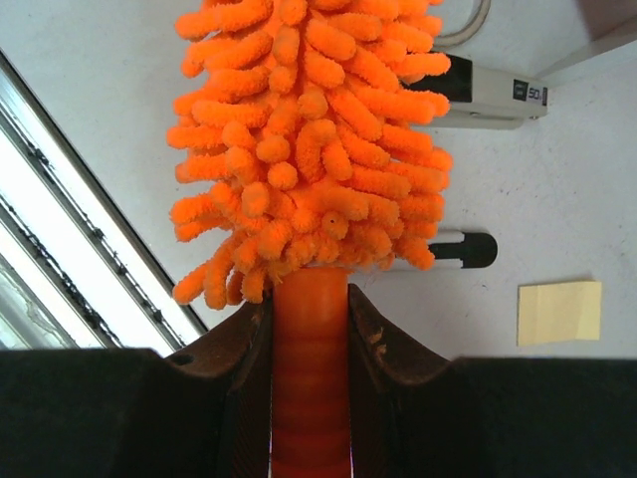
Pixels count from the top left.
what's the real distance the point at (150, 242) to the point at (120, 22)
Use a full sentence.
As the crow flies, the point at (150, 242) to the point at (120, 22) is 5.1 in.
Tell me which of the point at (264, 326) and the point at (150, 242) sits nearer to the lens. Use a full sentence.
In the comparison between the point at (264, 326) and the point at (150, 242), the closer to the camera is the point at (264, 326).
closest to cam between the point at (274, 165) and the point at (120, 22)? Use a full sentence.
Of the point at (274, 165) and the point at (120, 22), nearest the camera position is the point at (274, 165).
Looking at this photo, what's the depth of the point at (85, 112)? Use a full sentence.
The camera is separated from the point at (85, 112) by 8.9 in.
Estimate the distance from the camera to the point at (281, 66). Use a full sentence.
The range from the camera to the point at (281, 66) is 4.5 in.
If I'm looking through this camera, how far away is the point at (333, 76)? Use a full sentence.
The estimated depth of the point at (333, 76) from the camera is 4.4 in.
